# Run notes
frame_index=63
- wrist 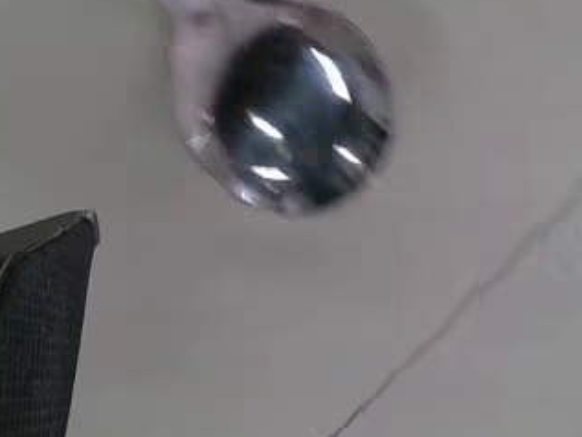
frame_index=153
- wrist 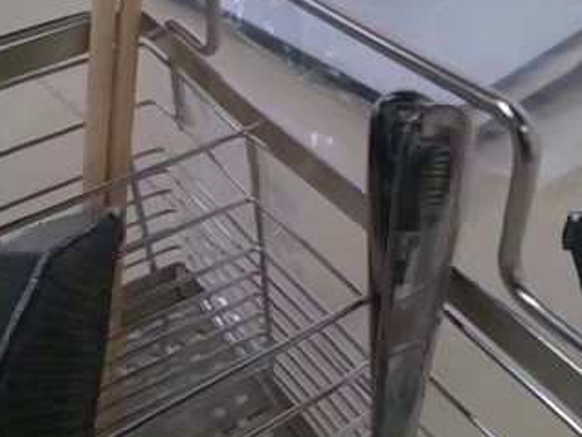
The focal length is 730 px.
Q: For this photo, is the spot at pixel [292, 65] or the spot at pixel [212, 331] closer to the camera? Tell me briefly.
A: The spot at pixel [212, 331] is nearer the lens.
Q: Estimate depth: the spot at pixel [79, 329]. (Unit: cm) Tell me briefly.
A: That's 8.0 cm.
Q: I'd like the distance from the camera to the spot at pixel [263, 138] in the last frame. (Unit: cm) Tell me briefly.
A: About 20.5 cm from the camera.
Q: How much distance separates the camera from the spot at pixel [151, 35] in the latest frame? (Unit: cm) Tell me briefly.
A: Somewhere near 23.5 cm.
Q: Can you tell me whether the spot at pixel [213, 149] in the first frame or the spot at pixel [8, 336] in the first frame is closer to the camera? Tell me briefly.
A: That would be the spot at pixel [8, 336] in the first frame.
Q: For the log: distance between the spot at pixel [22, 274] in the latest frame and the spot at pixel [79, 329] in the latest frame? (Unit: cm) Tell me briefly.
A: approx 1.2 cm
